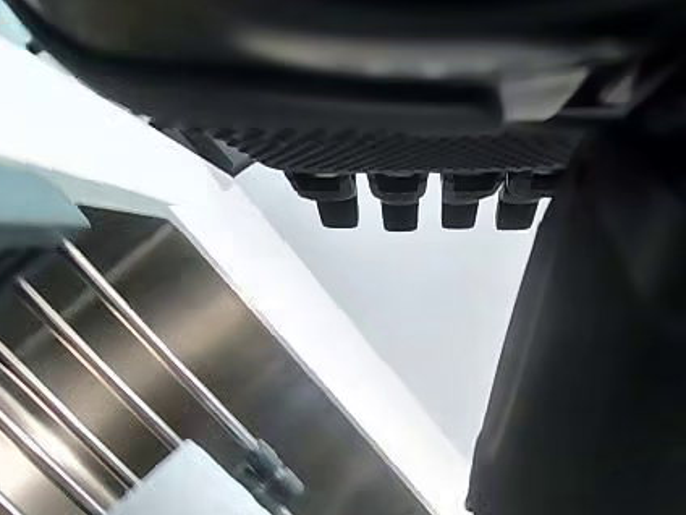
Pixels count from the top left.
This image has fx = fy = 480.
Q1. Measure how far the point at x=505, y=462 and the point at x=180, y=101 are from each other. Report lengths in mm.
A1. around 60 millimeters

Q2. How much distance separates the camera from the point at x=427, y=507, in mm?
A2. around 450 millimeters

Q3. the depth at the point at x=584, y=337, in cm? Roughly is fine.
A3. around 5 centimeters

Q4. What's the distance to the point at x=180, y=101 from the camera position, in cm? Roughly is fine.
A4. around 6 centimeters

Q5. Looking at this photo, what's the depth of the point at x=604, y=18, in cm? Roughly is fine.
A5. around 4 centimeters

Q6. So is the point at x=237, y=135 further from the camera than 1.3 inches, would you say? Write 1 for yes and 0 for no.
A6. 1

